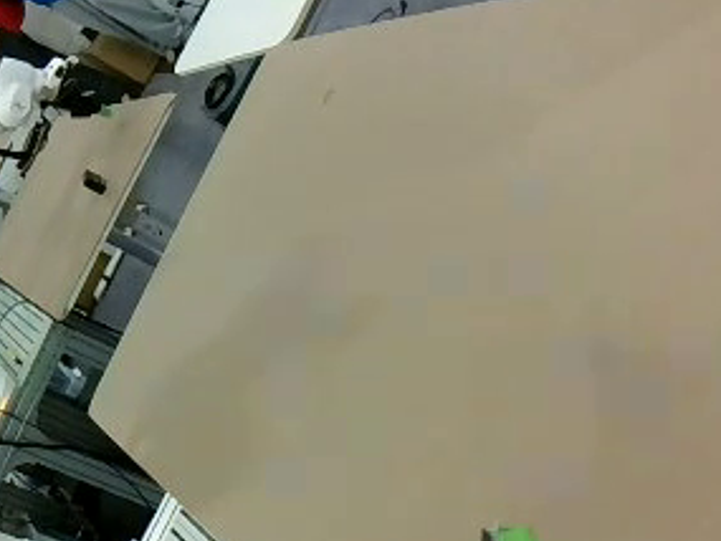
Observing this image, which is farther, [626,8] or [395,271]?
[395,271]

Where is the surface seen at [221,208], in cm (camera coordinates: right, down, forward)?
(-17.7, -8.0, 117.3)

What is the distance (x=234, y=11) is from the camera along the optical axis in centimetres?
193.8

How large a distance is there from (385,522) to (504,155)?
31.7 centimetres

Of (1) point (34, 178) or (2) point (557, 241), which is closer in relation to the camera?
(2) point (557, 241)

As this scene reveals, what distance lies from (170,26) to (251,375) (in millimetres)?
3906

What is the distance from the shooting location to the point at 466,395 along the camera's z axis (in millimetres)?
678

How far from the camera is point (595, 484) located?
0.553 metres

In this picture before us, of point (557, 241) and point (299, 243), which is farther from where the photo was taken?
point (299, 243)

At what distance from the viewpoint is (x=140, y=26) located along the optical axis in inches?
177.50

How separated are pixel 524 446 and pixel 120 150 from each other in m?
1.646

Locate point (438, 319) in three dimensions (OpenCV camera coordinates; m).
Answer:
(0.064, 0.039, 0.743)

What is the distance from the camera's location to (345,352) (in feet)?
2.697

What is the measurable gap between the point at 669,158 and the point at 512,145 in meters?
0.172

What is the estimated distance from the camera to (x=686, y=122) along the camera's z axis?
2.068ft

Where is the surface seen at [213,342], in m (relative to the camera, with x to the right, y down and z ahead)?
(-0.164, 0.081, 1.024)

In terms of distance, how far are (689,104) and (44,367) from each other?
65.49 inches

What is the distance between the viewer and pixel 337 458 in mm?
760

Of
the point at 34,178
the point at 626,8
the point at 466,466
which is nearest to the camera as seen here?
the point at 466,466

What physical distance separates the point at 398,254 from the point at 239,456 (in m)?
0.251

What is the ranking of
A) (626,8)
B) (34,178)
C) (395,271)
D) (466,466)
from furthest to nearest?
(34,178) > (395,271) > (626,8) > (466,466)

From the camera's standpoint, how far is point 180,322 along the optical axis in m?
1.119

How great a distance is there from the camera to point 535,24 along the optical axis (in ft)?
2.709
